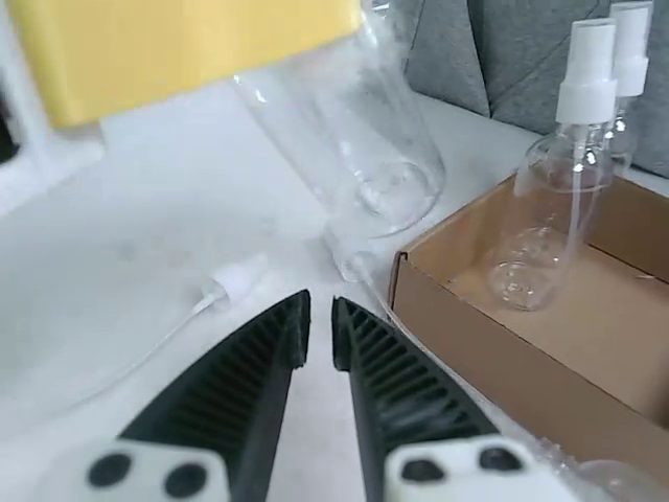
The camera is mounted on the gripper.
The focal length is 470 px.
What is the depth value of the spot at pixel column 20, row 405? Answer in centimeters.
22.2 cm
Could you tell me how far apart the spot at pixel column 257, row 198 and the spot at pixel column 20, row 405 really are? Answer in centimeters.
20.3 cm
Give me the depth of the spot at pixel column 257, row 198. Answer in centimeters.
36.7 cm
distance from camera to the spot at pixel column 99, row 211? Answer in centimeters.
34.2 cm
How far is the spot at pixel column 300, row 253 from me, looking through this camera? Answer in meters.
0.322 m
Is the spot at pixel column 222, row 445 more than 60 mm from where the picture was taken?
Yes
